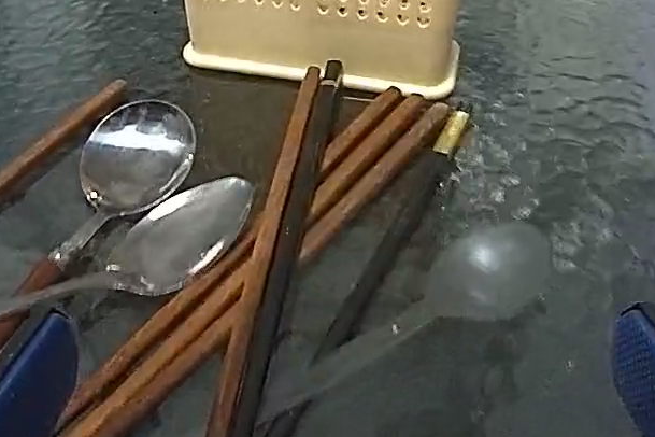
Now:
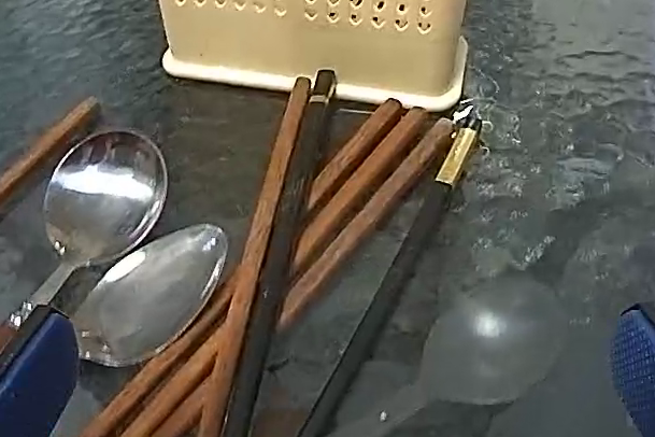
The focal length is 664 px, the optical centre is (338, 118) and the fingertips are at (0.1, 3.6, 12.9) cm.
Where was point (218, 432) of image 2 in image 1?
[248, 340]
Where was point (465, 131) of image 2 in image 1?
[458, 114]
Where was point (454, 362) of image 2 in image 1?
[455, 287]
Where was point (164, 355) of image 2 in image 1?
[194, 285]
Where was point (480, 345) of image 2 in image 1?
[478, 272]
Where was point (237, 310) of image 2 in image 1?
[261, 247]
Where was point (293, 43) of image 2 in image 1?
[305, 36]
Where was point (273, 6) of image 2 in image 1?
[289, 2]
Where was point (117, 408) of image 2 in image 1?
[152, 329]
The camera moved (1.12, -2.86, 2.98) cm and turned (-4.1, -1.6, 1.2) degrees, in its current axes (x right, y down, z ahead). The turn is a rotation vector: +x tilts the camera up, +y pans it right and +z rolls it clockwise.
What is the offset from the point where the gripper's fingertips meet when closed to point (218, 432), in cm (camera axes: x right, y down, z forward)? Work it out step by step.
Match in image 1: (248, 340)
Lens distortion: too large to triangulate
Depth ≈ 15.0 cm
Right of the camera ≈ -3.0 cm
Down from the camera ≈ 7.8 cm
From the fingertips = (right, down, depth) − fingertips = (-3.0, 7.8, 15.0) − (0.1, 3.6, 12.9) = (-3.1, 4.2, 2.1) cm
Between the fingers? no
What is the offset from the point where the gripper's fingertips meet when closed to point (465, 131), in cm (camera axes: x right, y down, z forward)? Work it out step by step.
Match in image 1: (458, 114)
Lens distortion: small
With the camera's turn undone = (458, 114) rotated by (4.1, 1.6, -1.2) degrees = (477, 63)
Parallax in y = 63 − 131 = -68 px
Pixels from centre = 63 − 118 = -55 px
Depth = (focal length × move down − pixels from centre × move ahead) ÷ parallax = (664 × (-2.86) − (-55) × 2.98) ÷ (-68) = (-1899.04 − (-163.9)) ÷ (-68) = -1735.14 ÷ (-68) = 25.5 cm
Right of the camera = (x − centre x) × depth ÷ focal length = (465 − 338) × 25.5 ÷ 664 = 4.9 cm
Down from the camera = (y − centre y) × depth ÷ focal length = (131 − 118) × 25.5 ÷ 664 = 0.5 cm
From the fingertips = (right, down, depth) − fingertips = (4.9, 0.5, 25.5) − (0.1, 3.6, 12.9) = (4.8, -3.1, 12.6) cm
Between the fingers? no
